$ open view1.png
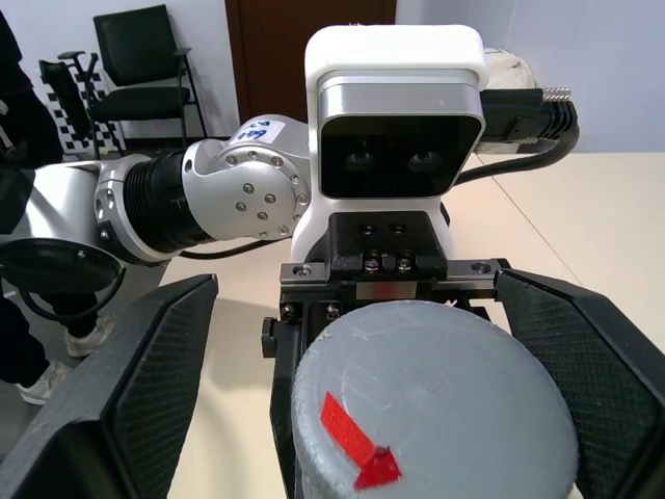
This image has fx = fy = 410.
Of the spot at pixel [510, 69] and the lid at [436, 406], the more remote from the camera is the spot at pixel [510, 69].
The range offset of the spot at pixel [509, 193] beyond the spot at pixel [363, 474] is 51 cm.
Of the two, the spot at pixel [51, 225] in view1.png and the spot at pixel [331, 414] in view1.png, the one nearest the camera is the spot at pixel [331, 414] in view1.png.
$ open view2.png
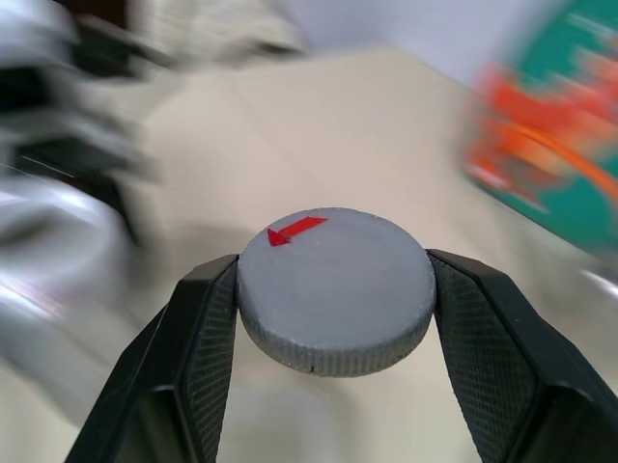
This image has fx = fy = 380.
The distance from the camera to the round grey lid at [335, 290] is 9 cm.
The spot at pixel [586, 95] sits 37 cm from the camera.
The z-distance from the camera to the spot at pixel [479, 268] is 8 cm.
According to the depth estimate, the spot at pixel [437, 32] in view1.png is 10 cm from the camera.
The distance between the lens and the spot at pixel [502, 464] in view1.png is 7 cm.
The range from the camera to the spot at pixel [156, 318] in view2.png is 7 cm.
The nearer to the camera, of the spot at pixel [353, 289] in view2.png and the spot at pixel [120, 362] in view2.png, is the spot at pixel [120, 362] in view2.png.
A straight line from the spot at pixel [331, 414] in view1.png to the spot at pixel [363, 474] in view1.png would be 1 cm long.
